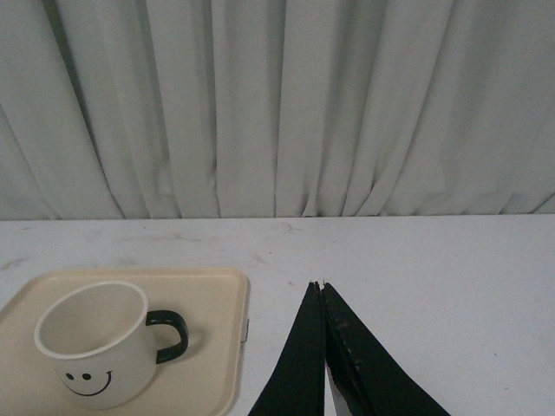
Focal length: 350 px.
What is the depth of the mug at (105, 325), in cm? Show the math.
Actual size ≈ 11.9 cm
Edge pixels: (82, 288), (144, 387)
Apparent size = √((144 - 82)² + (387 - 288)²) = 117 px
Depth = focal length × actual size / apparent size = 350 × 11.9 / 117 = 35.6 cm
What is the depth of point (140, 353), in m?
0.327
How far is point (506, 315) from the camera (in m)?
0.442
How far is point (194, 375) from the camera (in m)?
0.367
